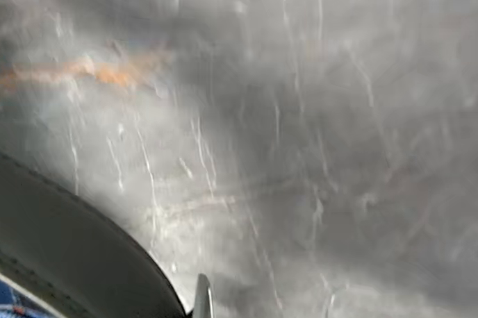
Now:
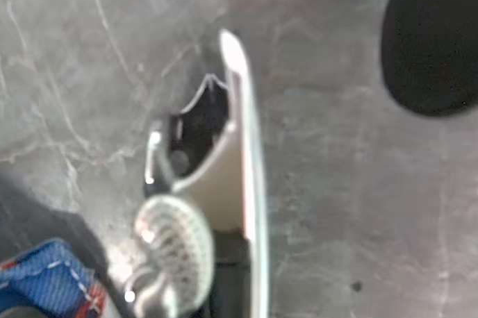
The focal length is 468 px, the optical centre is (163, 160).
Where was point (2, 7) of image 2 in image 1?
[290, 80]
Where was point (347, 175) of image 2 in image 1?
out of view
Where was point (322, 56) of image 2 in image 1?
out of view
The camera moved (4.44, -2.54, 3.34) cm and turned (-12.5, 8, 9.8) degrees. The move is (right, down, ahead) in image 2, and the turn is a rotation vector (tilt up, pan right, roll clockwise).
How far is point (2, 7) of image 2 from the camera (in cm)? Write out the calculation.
Match in image 1: (290, 80)
Lens distortion: small, but non-square pixels can throw off triangulation
Depth ≈ 9.6 cm
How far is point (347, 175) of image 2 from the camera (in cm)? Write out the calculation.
Match in image 1: out of view, so can't triangulate
Depth ≈ 9.1 cm
